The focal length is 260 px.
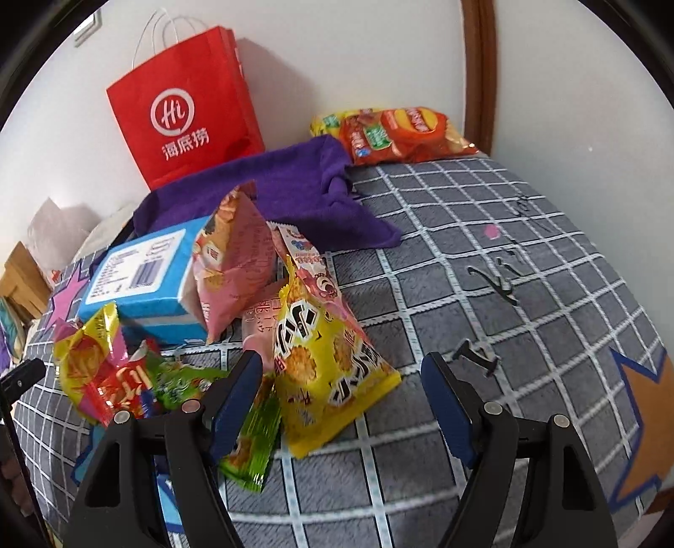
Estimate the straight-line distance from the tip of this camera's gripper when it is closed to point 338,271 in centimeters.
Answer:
9.1

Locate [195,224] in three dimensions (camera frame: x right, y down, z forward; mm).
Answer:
(-118, -50, 179)

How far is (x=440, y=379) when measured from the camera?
3.40 inches

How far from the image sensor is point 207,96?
27.5 cm

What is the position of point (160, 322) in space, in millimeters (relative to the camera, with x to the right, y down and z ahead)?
(-130, 25, 150)

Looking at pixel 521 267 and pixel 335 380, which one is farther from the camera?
pixel 521 267

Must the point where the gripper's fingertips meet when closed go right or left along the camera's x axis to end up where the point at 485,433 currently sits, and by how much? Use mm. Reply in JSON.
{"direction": "right", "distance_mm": 41}

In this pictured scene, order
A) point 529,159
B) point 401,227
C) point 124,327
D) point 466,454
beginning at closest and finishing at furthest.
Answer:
point 466,454, point 124,327, point 401,227, point 529,159

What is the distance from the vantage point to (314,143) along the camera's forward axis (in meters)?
0.332

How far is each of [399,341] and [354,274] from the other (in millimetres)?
67

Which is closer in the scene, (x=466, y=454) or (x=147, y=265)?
(x=466, y=454)

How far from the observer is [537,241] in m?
0.197

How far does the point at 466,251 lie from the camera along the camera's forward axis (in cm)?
19.8

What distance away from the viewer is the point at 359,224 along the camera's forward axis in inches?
8.21

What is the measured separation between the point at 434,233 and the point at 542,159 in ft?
1.218

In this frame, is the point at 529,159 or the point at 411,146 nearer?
the point at 411,146

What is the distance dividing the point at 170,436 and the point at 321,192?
0.272 metres

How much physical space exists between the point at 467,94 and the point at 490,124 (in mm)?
86

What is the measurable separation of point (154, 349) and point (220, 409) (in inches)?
4.91

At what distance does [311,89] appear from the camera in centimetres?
39.2

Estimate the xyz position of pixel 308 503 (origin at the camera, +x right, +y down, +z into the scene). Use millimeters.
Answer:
(-17, 111, 97)

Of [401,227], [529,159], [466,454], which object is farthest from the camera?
[529,159]

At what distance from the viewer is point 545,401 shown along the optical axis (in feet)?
0.353

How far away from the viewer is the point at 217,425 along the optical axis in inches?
2.46

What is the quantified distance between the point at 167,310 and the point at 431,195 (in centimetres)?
27.1

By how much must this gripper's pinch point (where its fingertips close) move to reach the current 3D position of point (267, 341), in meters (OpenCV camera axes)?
(-0.045, -0.005, 0.014)

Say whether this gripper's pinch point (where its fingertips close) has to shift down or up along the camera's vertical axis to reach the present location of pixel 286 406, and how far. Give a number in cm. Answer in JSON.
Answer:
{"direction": "down", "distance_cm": 1.9}
